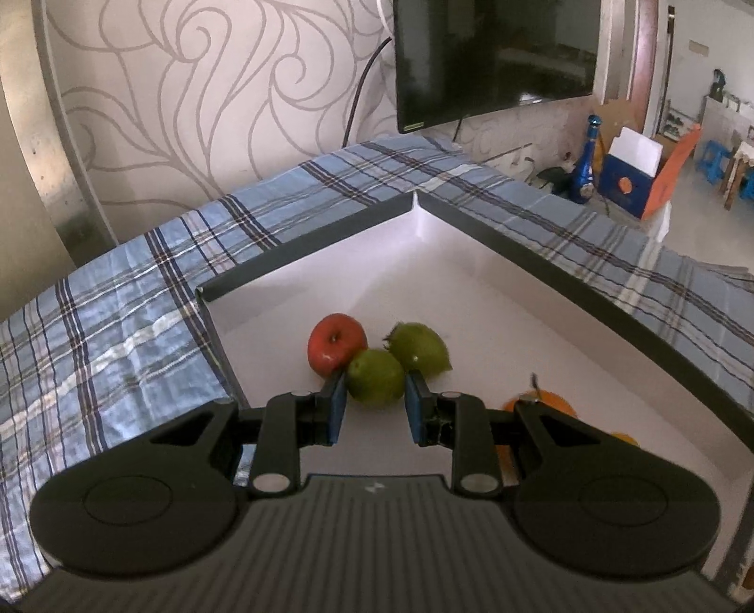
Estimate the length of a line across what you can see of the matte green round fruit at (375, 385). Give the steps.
True size ≈ 2.5 cm
Opposite edges: (375, 348), (375, 407)
Size in the image = 407 - 348 = 59 px
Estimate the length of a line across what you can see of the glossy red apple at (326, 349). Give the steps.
True size ≈ 3.1 cm
Opposite edges: (309, 365), (357, 321)
Size in the image = sqrt((357 - 309)^2 + (365 - 321)^2) = 65 px
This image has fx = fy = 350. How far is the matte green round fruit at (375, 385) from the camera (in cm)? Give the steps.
Depth = focal length * true size / size in the image = 350 * 2.5 / 59 = 14.8 cm
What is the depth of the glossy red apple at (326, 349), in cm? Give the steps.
Depth = focal length * true size / size in the image = 350 * 3.1 / 65 = 16.7 cm
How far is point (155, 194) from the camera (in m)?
0.397
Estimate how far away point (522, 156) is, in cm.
94.5
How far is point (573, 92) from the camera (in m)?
0.825
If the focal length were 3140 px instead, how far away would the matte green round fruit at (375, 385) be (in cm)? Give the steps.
Depth = focal length * true size / size in the image = 3140 * 2.5 / 59 = 133.1 cm
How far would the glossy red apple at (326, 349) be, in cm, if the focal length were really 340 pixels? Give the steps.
Depth = focal length * true size / size in the image = 340 * 3.1 / 65 = 16.2 cm
